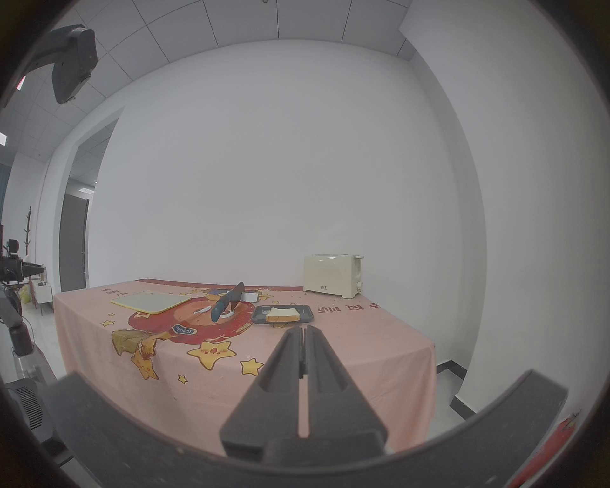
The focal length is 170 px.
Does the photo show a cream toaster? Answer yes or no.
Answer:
Yes.
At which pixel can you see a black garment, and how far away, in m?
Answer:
Not visible.
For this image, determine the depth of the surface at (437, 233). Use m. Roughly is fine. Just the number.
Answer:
0.87
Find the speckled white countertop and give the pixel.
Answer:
Not in frame.
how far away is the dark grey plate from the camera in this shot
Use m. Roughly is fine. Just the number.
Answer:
0.42
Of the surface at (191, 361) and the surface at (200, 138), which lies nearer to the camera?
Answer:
surface at (191, 361)
